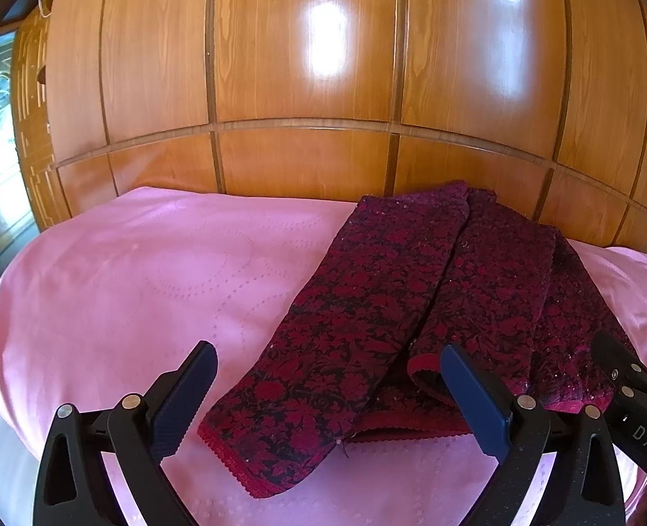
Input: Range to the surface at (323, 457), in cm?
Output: Roughly 13.8 centimetres.
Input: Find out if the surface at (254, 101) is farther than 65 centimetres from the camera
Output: No.
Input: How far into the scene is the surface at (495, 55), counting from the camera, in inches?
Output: Roughly 13.8 inches.
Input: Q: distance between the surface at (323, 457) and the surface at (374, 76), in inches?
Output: Roughly 22.8 inches.
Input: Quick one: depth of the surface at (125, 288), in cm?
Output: Roughly 29.9 centimetres.
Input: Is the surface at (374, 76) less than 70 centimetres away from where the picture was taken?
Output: Yes.
